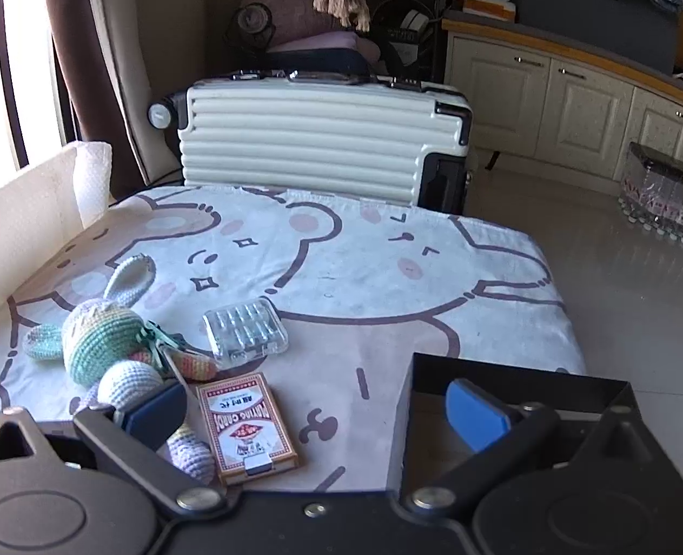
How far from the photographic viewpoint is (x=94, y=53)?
496 mm

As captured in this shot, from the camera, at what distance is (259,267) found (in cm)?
48.7

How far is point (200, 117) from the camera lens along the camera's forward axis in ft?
1.990

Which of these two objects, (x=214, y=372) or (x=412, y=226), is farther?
(x=412, y=226)

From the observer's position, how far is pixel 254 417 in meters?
0.293

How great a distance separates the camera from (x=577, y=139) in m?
1.218

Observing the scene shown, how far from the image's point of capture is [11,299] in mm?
425

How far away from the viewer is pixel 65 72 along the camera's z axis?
502 mm

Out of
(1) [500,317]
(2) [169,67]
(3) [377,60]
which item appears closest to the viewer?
(1) [500,317]

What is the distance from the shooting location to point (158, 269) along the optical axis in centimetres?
47.7

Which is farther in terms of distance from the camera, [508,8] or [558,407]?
[508,8]

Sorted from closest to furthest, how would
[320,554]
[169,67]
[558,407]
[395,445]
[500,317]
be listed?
[320,554] < [395,445] < [558,407] < [500,317] < [169,67]

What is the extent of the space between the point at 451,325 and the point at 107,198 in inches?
23.49

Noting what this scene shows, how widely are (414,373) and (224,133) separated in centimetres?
51.3

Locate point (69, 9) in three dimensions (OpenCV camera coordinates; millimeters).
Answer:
(-425, -433, 424)

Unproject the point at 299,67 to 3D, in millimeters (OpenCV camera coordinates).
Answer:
(-81, -430, 745)

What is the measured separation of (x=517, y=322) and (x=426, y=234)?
198mm

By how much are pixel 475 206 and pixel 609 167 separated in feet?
2.239

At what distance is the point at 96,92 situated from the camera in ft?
1.786

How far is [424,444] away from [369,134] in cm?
45.2

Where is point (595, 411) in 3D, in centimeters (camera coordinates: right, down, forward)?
(22.7, 11.7, 29.2)

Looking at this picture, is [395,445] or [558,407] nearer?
[395,445]

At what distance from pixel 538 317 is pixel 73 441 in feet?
1.532
